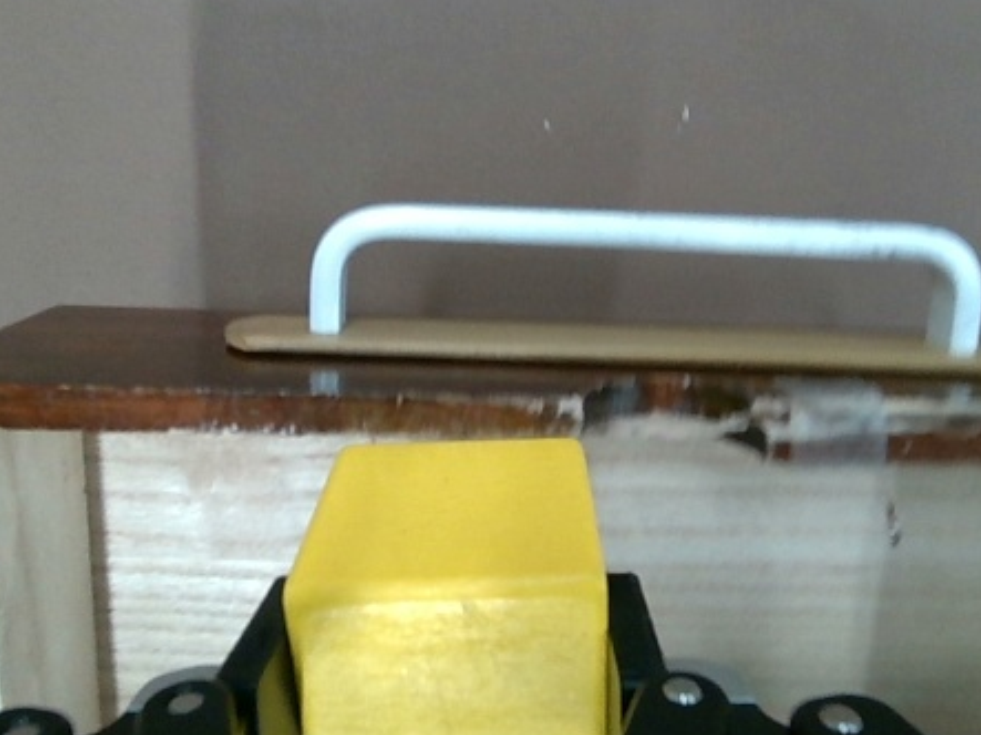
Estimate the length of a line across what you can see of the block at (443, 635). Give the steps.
Actual span ≈ 4.9 cm
Edge pixels: (290, 643), (608, 627)
Span in the image = √((608 - 290)² + (643 - 627)²) = 318 px
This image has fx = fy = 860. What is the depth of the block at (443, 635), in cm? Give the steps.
Depth = focal length · actual span / span in the image = 860 · 4.9 / 318 = 13.3 cm
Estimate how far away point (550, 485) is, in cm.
15.5
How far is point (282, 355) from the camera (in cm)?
19.6
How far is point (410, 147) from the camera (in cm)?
33.4
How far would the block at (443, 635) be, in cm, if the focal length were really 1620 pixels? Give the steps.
Depth = focal length · actual span / span in the image = 1620 · 4.9 / 318 = 25.0 cm
